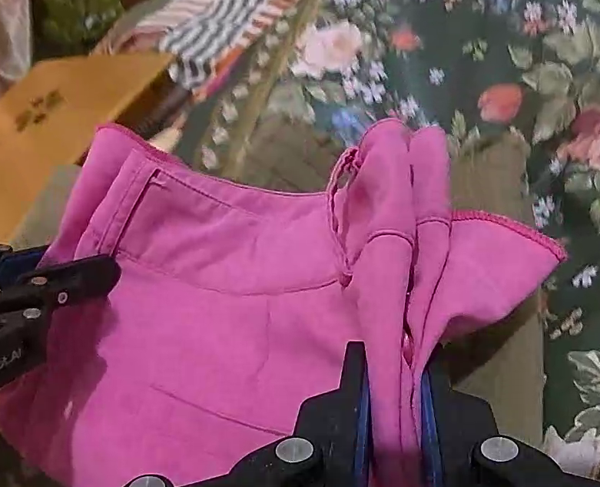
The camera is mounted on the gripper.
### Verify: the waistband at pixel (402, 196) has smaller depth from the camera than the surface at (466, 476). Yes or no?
no

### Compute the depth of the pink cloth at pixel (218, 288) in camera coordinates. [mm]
192

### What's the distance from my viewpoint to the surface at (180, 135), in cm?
34.0

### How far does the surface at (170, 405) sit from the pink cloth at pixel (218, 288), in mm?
52

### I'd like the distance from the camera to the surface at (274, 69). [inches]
12.8

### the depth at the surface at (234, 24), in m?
0.614

